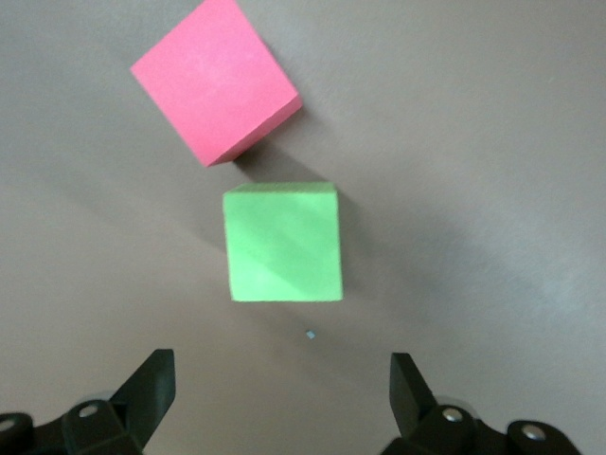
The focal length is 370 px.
how far forward must the claw go to be level with the green block at pixel (283, 244)
(in cm)
Answer:
3.3 cm
In the image seen by the wrist camera, must the arm shift upward or downward to aim at the red block at pixel (216, 80)?
Answer:
Up
Estimate how far from the lens the red block at pixel (216, 80) is. (in cm)
Answer:
17.4 cm
How far laterally do the gripper fingers have to travel to be aligned with the red block at pixel (216, 80) (cm)?
Answer:
3.2 cm left
